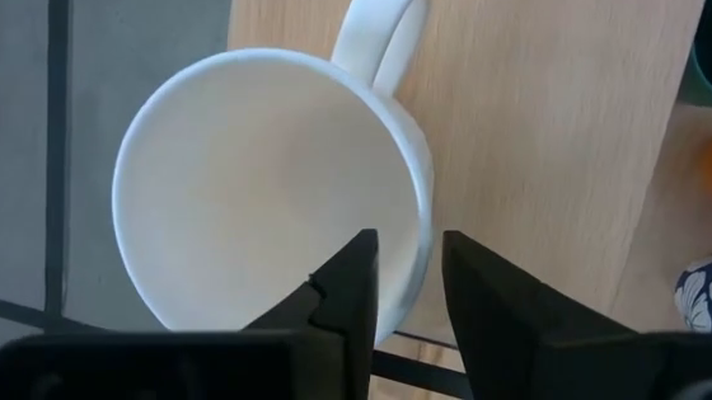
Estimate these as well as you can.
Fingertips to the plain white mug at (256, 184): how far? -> 6.8 centimeters
